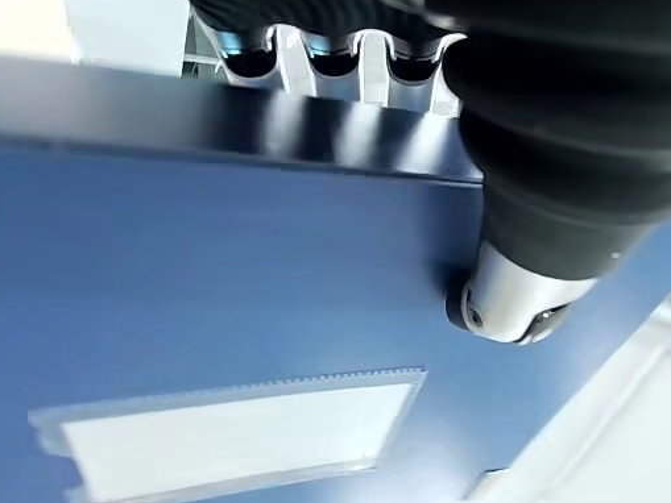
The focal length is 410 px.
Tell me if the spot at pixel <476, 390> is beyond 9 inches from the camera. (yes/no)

no

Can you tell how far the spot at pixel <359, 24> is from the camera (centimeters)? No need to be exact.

about 8 centimeters

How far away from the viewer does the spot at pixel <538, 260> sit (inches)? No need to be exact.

about 3 inches

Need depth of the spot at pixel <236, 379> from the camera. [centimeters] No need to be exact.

about 11 centimeters

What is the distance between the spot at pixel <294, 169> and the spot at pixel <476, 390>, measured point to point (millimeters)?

about 115 millimeters

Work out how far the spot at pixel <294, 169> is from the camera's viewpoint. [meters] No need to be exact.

about 0.08 meters

